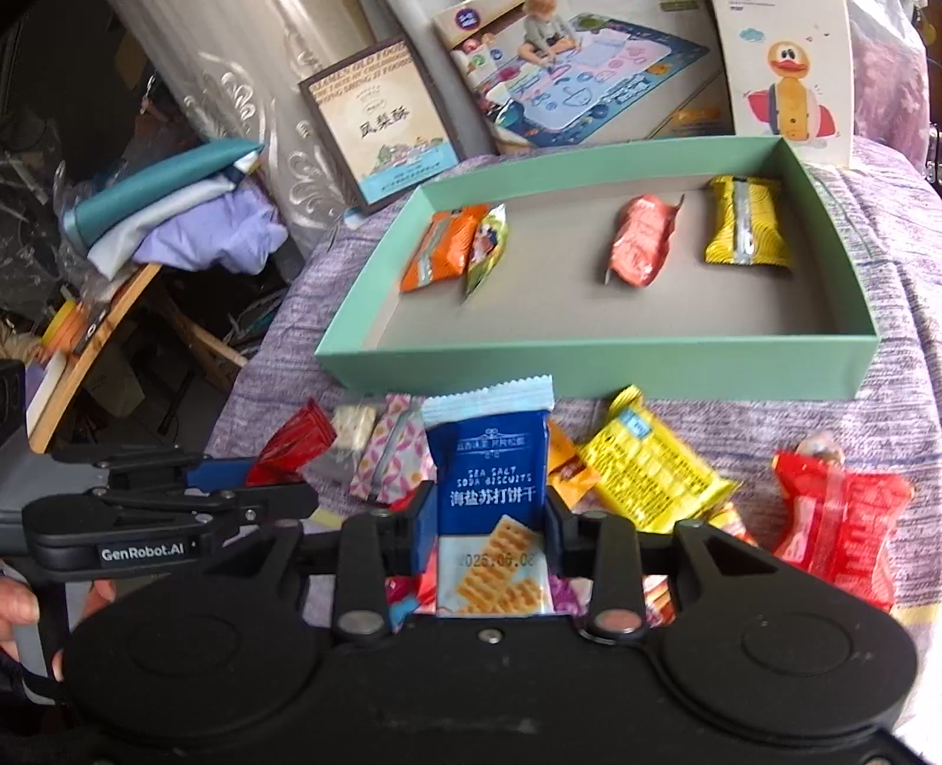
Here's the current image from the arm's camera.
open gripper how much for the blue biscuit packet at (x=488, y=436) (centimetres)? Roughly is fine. 4
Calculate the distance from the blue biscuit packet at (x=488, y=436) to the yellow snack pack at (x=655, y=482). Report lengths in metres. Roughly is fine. 0.12
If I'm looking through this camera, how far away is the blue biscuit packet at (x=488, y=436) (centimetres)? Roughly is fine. 14
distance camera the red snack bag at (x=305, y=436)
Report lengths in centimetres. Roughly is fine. 21
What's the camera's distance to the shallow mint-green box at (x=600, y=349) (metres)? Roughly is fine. 0.23
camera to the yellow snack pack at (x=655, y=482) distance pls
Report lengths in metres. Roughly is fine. 0.21
